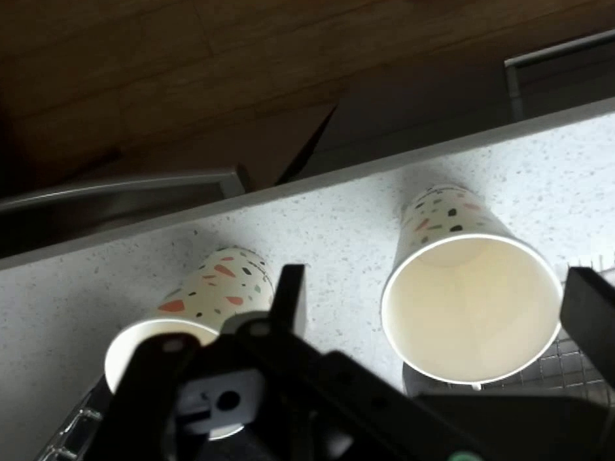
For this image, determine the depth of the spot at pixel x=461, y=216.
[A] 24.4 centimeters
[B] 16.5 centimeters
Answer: [A]
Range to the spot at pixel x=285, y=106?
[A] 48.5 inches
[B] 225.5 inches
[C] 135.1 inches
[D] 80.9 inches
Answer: [A]
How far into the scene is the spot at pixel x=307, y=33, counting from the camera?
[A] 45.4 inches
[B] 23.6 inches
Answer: [A]
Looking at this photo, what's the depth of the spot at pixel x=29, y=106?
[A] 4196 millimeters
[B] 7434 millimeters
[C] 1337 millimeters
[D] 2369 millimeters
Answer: [C]
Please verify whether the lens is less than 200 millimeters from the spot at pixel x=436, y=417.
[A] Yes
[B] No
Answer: [A]
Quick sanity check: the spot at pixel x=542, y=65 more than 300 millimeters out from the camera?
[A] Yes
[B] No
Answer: [A]
